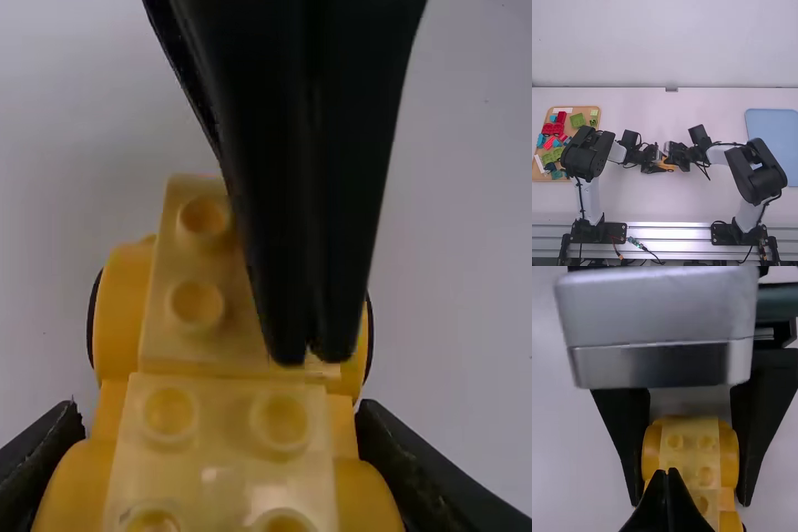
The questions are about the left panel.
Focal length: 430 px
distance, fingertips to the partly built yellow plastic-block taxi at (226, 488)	1.3 inches
